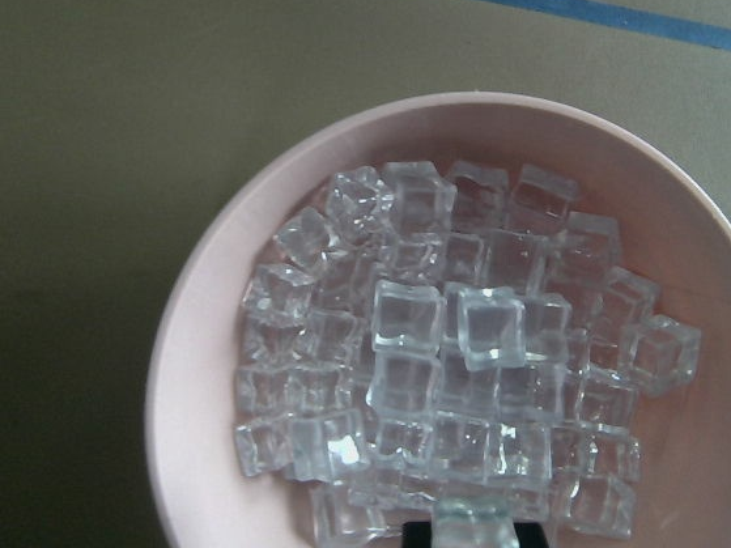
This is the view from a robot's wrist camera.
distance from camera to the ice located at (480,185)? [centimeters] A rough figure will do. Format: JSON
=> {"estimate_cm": 23}
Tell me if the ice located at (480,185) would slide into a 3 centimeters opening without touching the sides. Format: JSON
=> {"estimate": true}
